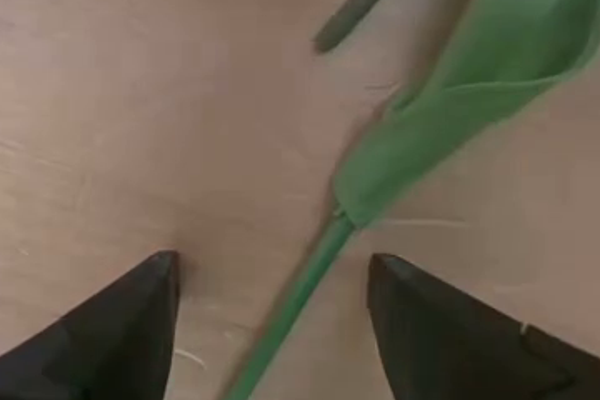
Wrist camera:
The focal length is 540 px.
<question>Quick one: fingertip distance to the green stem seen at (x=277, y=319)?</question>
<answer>About 1.0 centimeters straight-line.</answer>
